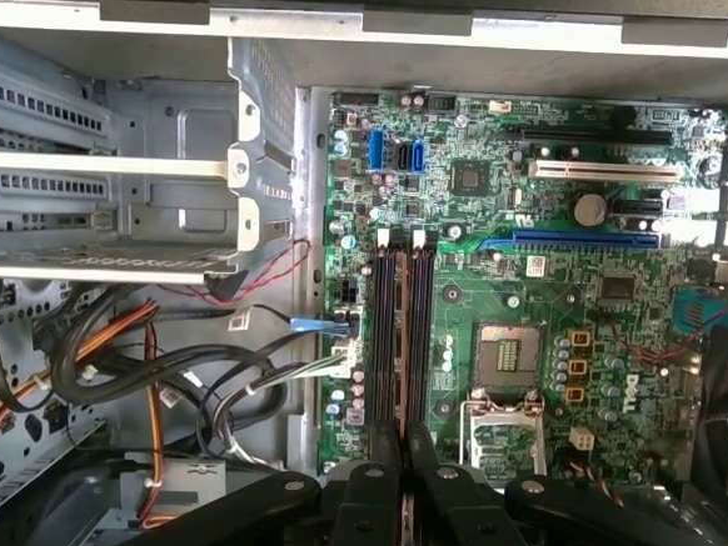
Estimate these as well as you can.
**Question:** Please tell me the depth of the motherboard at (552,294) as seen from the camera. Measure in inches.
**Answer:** 12.2 inches

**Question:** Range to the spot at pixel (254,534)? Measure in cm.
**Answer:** 9.2 centimeters

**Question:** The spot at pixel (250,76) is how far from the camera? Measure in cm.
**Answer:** 17.8 centimeters

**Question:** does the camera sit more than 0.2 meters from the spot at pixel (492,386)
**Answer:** yes

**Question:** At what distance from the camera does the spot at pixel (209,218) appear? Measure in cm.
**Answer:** 31.4 centimeters

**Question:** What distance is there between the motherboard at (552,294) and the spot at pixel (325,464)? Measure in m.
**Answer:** 0.182 meters

